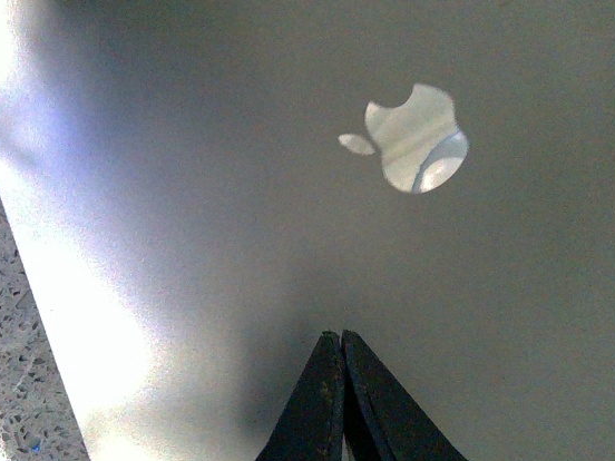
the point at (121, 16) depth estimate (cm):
11
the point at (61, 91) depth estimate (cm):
10
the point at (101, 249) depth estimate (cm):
10
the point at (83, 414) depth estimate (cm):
10
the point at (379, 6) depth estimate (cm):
13
